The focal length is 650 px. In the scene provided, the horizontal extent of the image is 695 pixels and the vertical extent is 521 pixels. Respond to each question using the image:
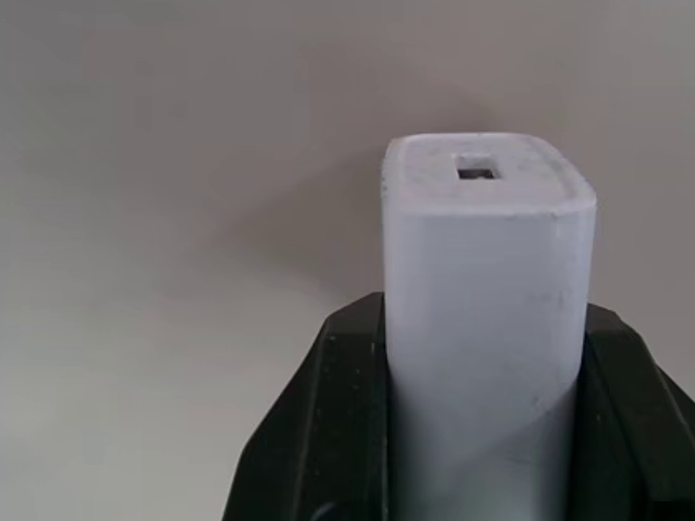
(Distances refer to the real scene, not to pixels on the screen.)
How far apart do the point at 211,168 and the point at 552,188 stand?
0.169 feet

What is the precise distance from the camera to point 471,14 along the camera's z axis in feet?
0.29

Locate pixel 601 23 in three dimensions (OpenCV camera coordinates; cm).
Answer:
(3.7, -3.4, 9.1)

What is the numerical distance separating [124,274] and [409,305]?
0.06 m

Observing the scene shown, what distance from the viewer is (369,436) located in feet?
0.21

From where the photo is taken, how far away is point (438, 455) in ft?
0.24

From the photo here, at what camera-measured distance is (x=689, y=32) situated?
0.09m

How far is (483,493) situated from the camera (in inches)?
2.91

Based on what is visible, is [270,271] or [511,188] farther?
[270,271]

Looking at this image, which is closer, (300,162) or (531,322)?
(531,322)

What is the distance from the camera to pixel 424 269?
0.227 feet

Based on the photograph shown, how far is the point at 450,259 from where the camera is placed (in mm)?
68

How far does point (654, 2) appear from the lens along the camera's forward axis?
91 millimetres

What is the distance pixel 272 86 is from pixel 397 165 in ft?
0.07

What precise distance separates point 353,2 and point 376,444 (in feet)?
0.19

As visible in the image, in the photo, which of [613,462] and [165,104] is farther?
[165,104]

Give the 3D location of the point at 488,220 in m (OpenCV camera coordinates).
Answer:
(0.015, -0.004, 0.067)

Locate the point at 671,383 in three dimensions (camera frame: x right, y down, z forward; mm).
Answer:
(36, 14, 69)

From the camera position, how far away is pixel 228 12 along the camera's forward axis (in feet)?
0.29

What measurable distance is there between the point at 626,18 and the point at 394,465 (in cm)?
7.0

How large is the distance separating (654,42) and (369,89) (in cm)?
4.3
